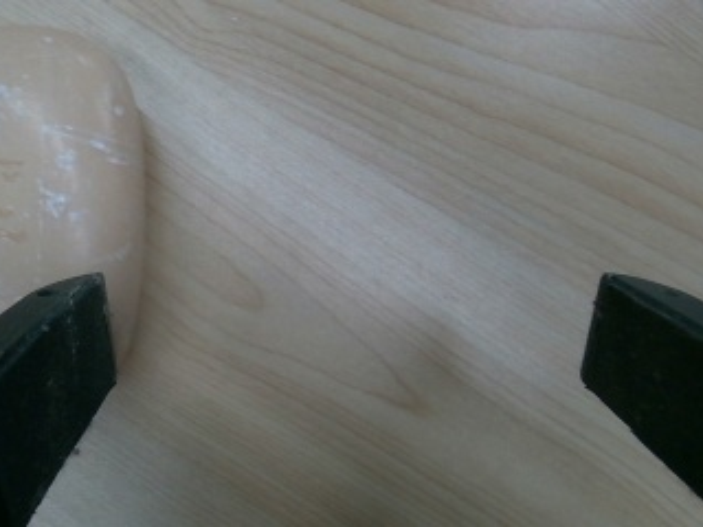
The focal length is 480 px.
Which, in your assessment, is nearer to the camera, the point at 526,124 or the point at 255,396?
the point at 255,396

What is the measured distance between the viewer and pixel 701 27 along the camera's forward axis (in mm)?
157

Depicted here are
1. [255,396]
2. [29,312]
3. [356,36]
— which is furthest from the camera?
[356,36]

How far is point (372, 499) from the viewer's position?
0.393 feet

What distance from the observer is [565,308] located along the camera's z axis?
13.6cm

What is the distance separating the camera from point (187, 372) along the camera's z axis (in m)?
0.118

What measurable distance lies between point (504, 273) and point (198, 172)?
8.8 centimetres

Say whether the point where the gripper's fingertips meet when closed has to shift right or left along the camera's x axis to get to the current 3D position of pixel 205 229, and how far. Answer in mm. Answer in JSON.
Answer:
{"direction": "left", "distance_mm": 38}

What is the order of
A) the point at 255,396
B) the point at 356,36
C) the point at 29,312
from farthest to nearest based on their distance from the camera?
the point at 356,36, the point at 255,396, the point at 29,312

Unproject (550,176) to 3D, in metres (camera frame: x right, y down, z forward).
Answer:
(0.056, -0.025, 0.142)

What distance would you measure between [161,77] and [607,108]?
13.0 cm

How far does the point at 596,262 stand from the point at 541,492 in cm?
6.4

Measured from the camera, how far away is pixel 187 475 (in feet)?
0.374

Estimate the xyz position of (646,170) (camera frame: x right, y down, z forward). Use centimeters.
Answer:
(8.5, -2.7, 14.6)

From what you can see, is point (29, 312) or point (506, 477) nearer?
point (29, 312)

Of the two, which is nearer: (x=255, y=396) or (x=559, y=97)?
(x=255, y=396)

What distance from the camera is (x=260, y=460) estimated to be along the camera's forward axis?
11.7 centimetres

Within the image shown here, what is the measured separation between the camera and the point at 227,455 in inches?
4.58

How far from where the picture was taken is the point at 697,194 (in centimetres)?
14.7

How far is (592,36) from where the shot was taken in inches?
5.96

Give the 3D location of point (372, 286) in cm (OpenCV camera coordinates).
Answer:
(0.5, 0.6, 12.9)

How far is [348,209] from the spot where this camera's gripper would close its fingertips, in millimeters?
28

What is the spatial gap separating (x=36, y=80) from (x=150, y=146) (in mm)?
32

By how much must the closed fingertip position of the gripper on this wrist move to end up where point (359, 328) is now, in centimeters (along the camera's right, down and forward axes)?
(0.3, 1.1, 1.4)

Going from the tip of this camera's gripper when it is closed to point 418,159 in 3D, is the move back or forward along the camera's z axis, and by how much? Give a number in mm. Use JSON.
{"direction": "forward", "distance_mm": 24}

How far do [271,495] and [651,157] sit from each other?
0.467ft

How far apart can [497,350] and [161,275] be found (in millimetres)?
91
